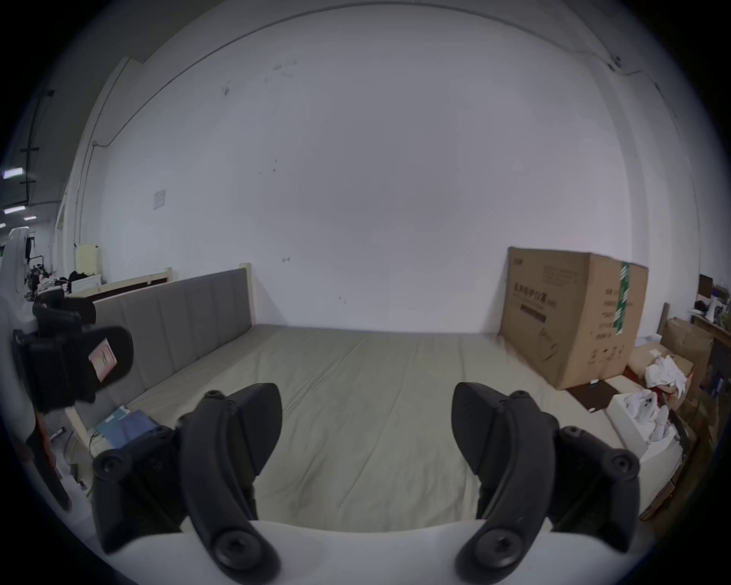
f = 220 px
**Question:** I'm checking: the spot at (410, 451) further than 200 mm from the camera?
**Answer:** Yep.

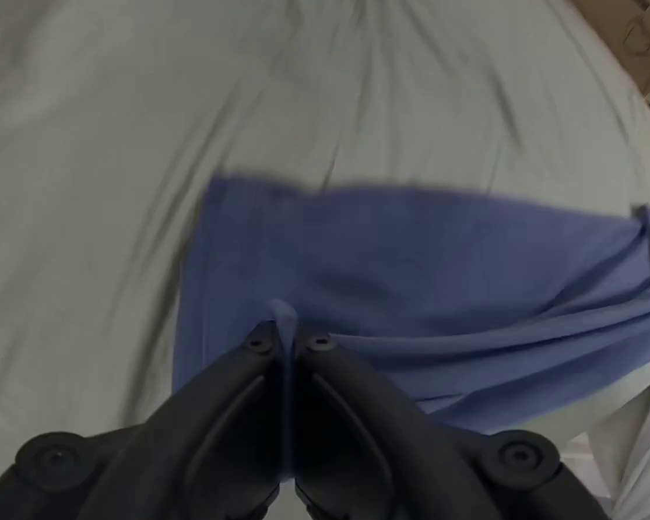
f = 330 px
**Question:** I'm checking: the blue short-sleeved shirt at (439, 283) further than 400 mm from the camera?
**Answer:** Nope.

